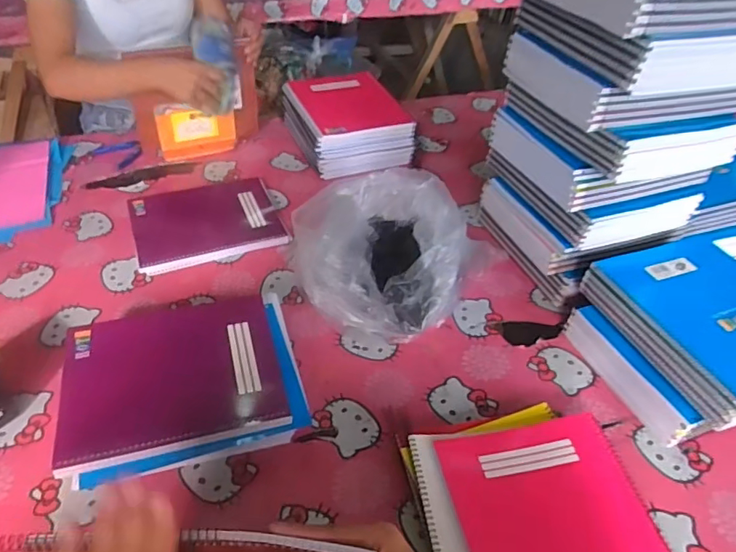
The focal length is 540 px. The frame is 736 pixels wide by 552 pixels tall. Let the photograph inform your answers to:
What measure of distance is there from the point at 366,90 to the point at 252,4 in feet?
3.677

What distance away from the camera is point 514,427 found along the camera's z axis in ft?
2.152

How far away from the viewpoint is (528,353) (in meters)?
0.797

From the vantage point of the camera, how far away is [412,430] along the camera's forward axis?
2.118ft

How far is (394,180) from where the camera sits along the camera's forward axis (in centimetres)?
88.9

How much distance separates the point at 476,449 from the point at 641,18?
1.635 ft

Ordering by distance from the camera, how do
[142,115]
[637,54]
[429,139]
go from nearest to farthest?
1. [637,54]
2. [142,115]
3. [429,139]

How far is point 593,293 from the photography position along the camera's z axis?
30.22 inches

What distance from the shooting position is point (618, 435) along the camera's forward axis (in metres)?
0.704

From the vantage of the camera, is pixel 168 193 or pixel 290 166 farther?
pixel 290 166

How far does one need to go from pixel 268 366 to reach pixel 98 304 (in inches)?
13.42

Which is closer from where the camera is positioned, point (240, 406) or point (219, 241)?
point (240, 406)

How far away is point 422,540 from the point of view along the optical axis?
1.875ft

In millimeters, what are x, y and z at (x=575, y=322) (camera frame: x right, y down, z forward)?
(301, 67, 794)

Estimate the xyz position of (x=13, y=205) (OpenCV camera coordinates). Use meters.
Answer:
(-0.660, -0.130, 0.982)

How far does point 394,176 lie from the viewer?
0.887 metres

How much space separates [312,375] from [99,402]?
265 millimetres

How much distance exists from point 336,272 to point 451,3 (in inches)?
81.77

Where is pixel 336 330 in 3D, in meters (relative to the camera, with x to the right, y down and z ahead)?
(-0.047, 0.082, 0.802)

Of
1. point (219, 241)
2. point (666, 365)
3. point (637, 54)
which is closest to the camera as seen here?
point (637, 54)

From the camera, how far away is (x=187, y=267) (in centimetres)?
88.5

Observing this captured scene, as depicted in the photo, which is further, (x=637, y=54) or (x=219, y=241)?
(x=219, y=241)

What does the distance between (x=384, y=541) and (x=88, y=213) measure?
0.843 meters
